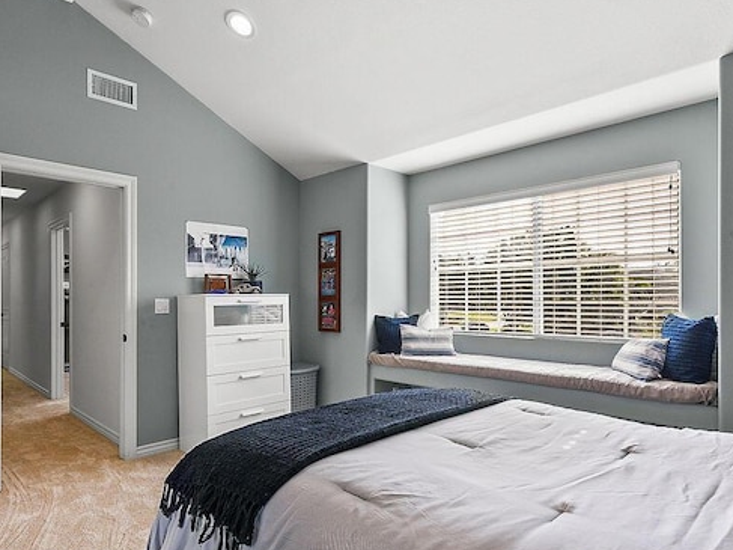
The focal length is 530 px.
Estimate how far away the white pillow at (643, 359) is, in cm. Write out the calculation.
Opposite edges: (611, 360), (665, 360)
Physical size ≈ 30.5 cm
Size in pixels = 665 − 611 = 54 px
Depth = focal length × physical size ÷ size in pixels = 530 × 30.5 ÷ 54 = 299.4 cm
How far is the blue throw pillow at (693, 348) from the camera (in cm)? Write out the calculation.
Opposite edges: (687, 317), (687, 383)
Physical size ≈ 35.4 cm
Size in pixels = 383 − 317 = 66 px
Depth = focal length × physical size ÷ size in pixels = 530 × 35.4 ÷ 66 = 284.3 cm
